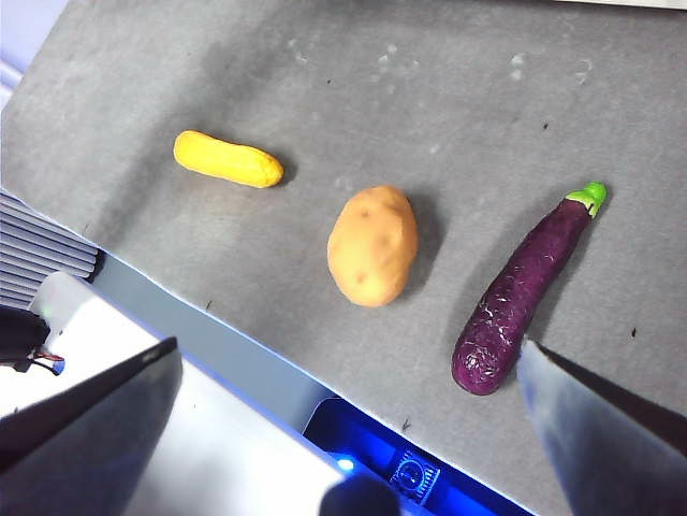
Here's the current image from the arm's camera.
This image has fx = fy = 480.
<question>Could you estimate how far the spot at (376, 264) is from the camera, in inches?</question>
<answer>13.4 inches</answer>
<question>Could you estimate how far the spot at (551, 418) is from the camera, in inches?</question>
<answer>4.5 inches</answer>
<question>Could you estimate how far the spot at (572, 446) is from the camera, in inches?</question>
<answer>4.2 inches</answer>
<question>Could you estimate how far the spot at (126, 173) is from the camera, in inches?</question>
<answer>22.5 inches</answer>
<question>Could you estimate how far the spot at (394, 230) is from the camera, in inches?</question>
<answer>13.6 inches</answer>
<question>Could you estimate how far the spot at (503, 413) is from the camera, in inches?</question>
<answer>12.8 inches</answer>
